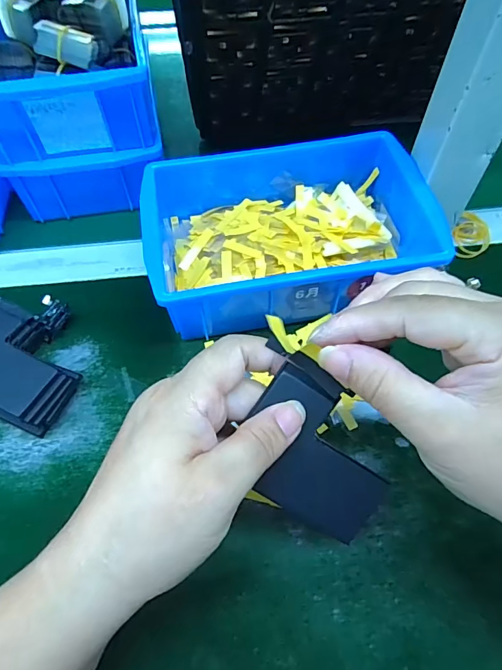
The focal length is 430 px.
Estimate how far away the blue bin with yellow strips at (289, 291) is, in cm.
32.6
